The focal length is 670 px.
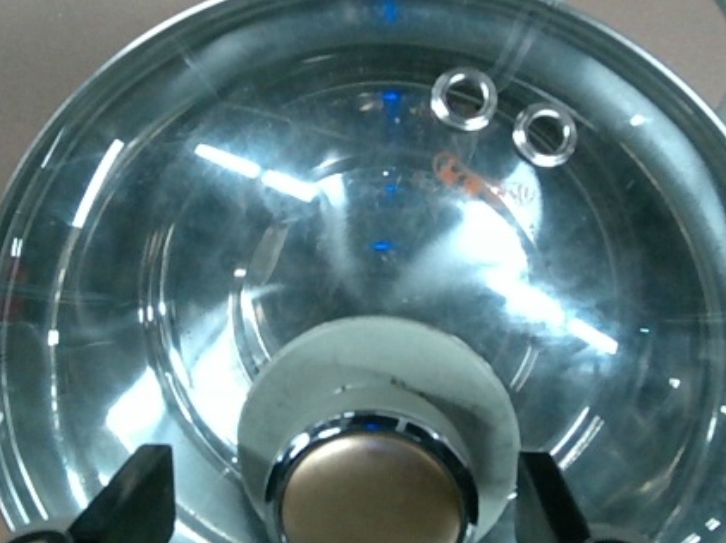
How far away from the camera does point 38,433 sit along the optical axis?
0.208 m

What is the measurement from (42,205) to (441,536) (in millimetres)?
136

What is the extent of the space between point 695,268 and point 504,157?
6.4 cm

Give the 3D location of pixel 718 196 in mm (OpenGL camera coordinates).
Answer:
(96, 20, -174)

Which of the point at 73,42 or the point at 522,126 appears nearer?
the point at 522,126

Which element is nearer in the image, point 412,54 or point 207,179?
point 412,54

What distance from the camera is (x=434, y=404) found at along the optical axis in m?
0.150

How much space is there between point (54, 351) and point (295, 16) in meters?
0.124

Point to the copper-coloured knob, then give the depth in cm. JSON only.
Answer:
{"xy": [374, 497], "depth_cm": 13.5}

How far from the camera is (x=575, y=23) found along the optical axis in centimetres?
16.2

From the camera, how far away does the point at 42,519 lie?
0.208 meters

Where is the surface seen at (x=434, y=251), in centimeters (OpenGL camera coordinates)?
(2.4, 0.7, -22.2)

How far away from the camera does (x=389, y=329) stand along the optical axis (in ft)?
0.496

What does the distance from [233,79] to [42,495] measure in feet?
0.456

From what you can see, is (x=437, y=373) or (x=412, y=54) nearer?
(x=437, y=373)

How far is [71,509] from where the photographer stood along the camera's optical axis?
0.215m

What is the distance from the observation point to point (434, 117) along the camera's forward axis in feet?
0.645

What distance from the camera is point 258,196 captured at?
21.5cm
